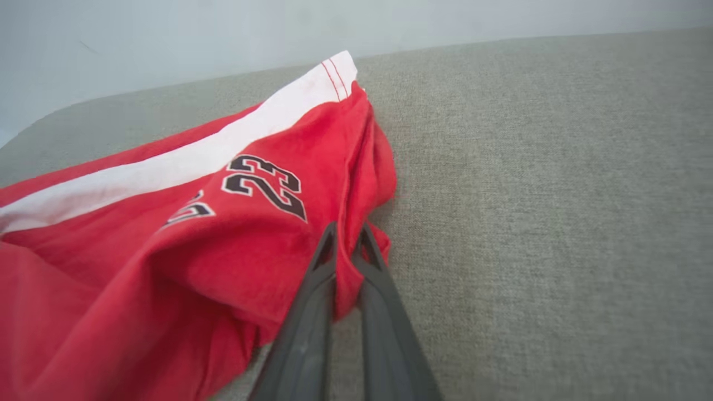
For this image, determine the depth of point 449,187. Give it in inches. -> ~5.6 in
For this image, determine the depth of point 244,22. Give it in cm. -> ~34.8 cm
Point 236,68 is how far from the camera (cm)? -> ~39.7 cm
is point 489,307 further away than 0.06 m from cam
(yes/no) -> yes
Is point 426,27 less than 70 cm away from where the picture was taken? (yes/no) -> yes
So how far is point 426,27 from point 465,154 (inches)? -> ~10.3 in
